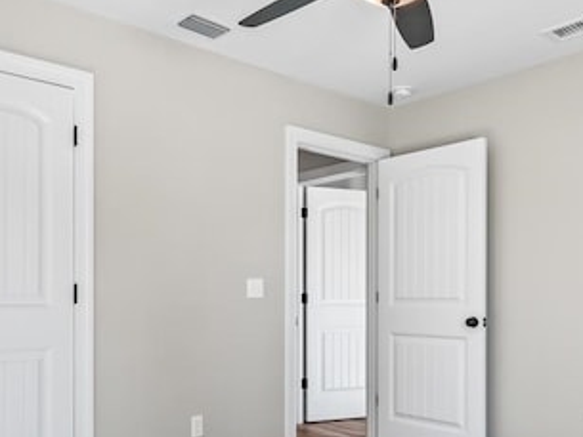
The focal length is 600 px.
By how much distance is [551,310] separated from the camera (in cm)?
395

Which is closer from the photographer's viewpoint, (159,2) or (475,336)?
(159,2)

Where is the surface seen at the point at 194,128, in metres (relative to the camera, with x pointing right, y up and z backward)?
(-0.58, 0.51, -3.54)

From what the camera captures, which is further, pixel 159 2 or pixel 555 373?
pixel 555 373

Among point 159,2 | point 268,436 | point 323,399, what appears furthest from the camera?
point 323,399

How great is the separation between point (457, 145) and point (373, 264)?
1014mm

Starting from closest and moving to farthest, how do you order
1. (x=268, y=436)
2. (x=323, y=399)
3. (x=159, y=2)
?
1. (x=159, y=2)
2. (x=268, y=436)
3. (x=323, y=399)

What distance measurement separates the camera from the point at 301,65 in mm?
4004

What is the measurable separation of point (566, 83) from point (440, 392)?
6.79ft

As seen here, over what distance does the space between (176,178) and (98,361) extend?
113cm

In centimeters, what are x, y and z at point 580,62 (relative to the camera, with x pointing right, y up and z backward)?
(166, 89, -403)

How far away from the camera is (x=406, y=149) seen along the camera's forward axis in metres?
4.82

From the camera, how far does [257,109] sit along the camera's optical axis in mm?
3933

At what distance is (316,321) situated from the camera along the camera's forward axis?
219 inches

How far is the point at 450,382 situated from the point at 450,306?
0.51m

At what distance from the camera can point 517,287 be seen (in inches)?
162

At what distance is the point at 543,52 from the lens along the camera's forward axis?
158 inches

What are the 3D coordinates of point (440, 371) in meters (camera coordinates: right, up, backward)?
(0.99, -1.05, -4.18)

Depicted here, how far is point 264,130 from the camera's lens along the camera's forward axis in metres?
3.96

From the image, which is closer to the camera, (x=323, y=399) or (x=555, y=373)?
(x=555, y=373)

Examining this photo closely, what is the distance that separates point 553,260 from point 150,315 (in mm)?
2502

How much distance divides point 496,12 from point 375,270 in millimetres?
1922

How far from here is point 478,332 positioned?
4042mm
